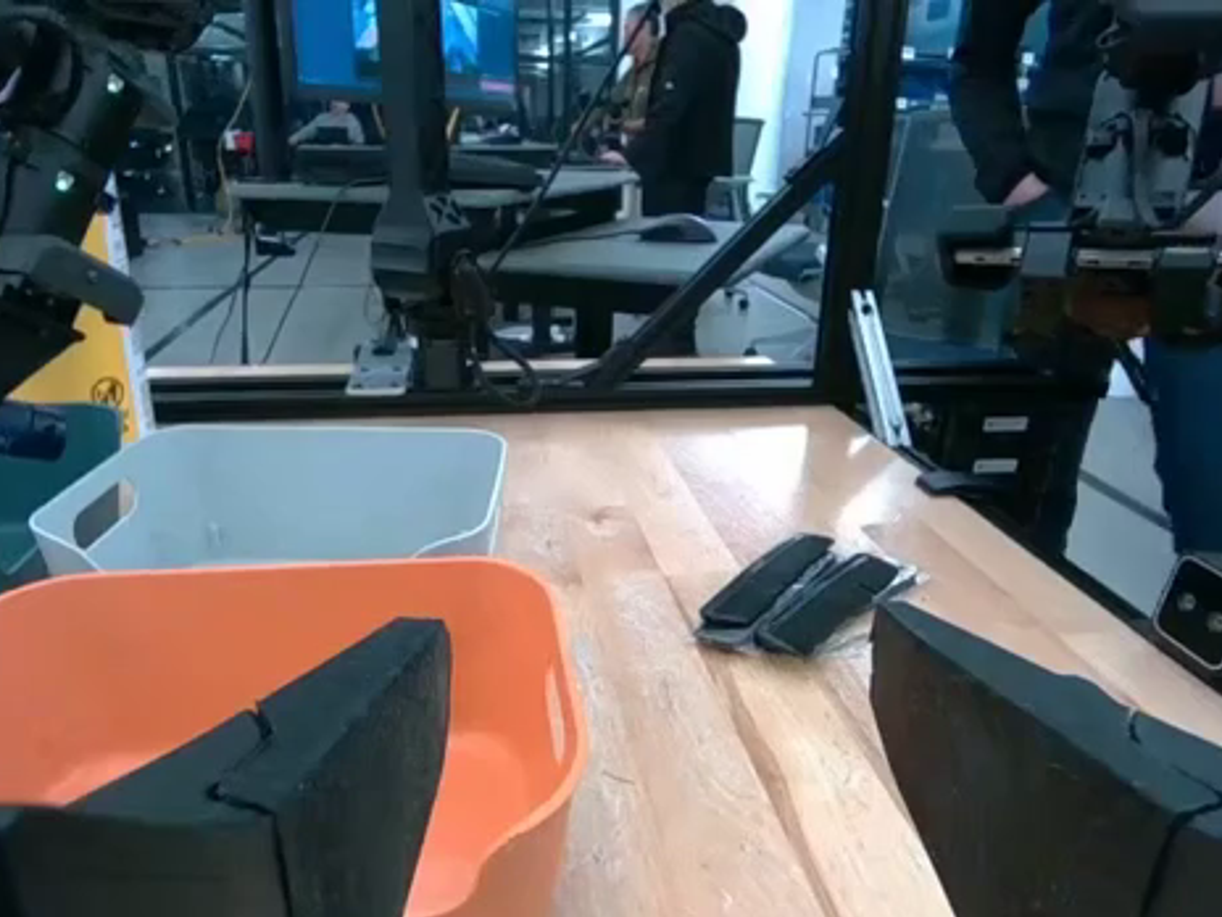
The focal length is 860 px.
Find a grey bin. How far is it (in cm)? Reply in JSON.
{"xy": [217, 496], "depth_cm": 48.2}
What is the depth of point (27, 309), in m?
0.408
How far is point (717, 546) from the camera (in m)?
0.525
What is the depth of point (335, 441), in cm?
47.4
